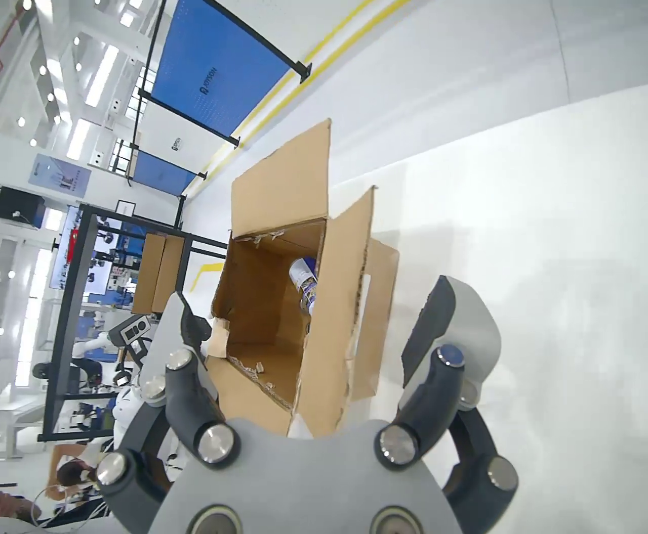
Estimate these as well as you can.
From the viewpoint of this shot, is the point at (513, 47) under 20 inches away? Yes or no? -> No.
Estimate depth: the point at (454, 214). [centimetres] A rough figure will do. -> The point at (454, 214) lies at roughly 33 centimetres from the camera.
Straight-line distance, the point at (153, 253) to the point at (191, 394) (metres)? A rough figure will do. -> Taking depth into account, the point at (153, 253) and the point at (191, 394) are 0.99 metres apart.
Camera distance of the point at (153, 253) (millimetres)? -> The point at (153, 253) is at a depth of 878 millimetres.
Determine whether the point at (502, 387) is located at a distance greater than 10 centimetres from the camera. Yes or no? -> Yes.
